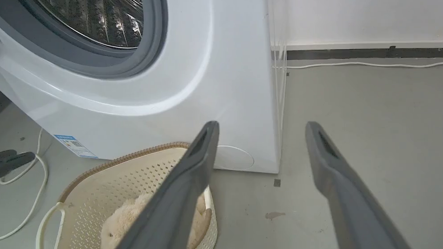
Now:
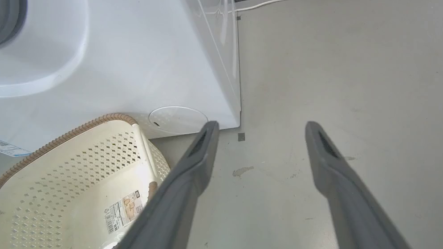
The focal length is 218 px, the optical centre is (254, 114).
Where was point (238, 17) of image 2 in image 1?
[287, 73]
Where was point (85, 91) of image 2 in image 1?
[170, 123]
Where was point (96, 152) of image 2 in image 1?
[156, 170]
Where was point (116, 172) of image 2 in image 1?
hidden
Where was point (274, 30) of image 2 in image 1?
[318, 91]
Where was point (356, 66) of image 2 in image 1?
[391, 138]
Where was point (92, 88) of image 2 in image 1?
[176, 122]
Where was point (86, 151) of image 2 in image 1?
[149, 167]
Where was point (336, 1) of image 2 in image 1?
[378, 75]
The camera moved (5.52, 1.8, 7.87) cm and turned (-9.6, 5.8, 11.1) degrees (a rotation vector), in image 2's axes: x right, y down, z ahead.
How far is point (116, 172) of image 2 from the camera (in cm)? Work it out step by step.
Same point in image 1: hidden, so can't triangulate
Depth ≈ 48.9 cm
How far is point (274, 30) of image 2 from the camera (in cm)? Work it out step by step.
Same point in image 1: (318, 91)
Lens distortion: small
Without the rotation = (318, 91) rotated by (9.6, -5.8, -11.1) degrees = (287, 44)
Shift in y = 44 − 30 = 14 px
Pixels from centre = 44 − 114 = -70 px
Depth = (focal length × move down − pixels from centre × move ahead) ÷ shift = (218 × 1.8 − (-70) × 7.87) ÷ 14 = (392.4 − (-550.9)) ÷ 14 = 943.3 ÷ 14 = 67.4 cm
